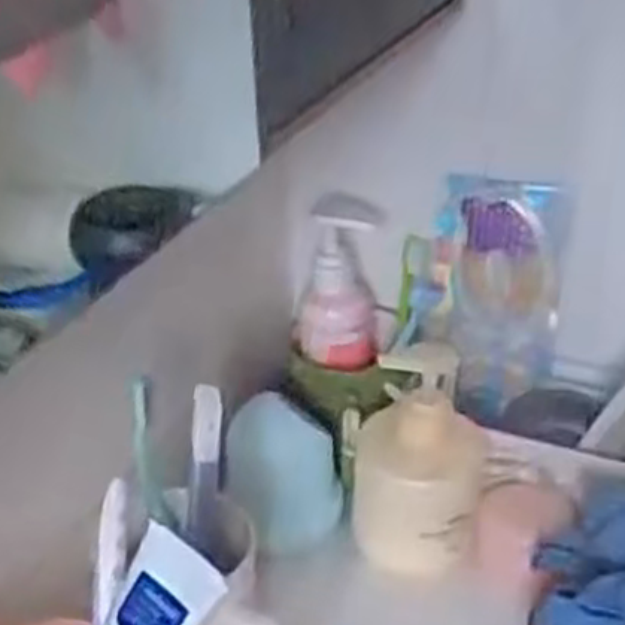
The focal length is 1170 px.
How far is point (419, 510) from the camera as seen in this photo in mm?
664

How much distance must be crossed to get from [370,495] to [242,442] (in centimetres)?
8.5

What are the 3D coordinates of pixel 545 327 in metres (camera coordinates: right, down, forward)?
(0.149, 0.010, 0.752)

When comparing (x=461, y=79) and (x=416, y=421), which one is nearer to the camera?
(x=416, y=421)

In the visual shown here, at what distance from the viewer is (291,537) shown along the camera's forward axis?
709 millimetres

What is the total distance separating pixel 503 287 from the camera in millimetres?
739

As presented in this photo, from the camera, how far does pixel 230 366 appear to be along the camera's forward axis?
77.3cm

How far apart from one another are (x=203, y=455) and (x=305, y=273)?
19.6 cm

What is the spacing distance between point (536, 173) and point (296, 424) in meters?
0.480

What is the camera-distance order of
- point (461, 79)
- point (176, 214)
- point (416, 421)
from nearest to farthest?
point (416, 421) → point (176, 214) → point (461, 79)

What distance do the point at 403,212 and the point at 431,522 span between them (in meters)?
0.483

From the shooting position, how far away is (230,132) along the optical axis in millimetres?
868

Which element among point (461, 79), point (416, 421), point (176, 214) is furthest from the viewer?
point (461, 79)

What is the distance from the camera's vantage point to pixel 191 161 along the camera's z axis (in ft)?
2.920

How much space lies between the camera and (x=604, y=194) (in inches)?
43.92

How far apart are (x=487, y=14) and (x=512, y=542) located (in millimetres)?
378

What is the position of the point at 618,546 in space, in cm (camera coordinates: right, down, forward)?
(16.7, 12.8, 63.0)

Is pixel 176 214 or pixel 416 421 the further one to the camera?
pixel 176 214

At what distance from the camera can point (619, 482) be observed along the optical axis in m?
0.688

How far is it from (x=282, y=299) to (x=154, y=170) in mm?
201

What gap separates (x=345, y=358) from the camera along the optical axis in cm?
74.3

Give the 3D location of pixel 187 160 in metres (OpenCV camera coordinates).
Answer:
(-0.093, -0.112, 0.888)
